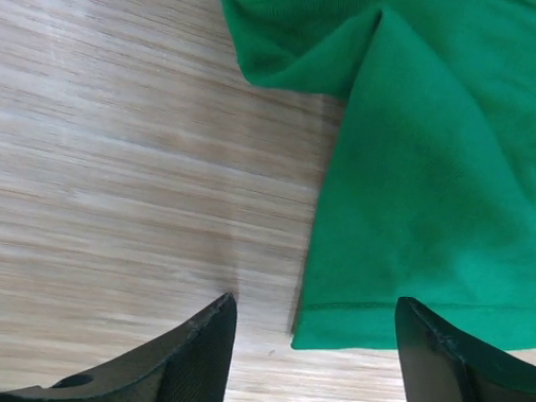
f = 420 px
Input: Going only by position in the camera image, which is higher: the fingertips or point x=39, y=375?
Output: The fingertips.
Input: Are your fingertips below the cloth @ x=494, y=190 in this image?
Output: Yes.
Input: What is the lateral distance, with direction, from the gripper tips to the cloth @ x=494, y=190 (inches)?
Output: Right 2.4 inches.
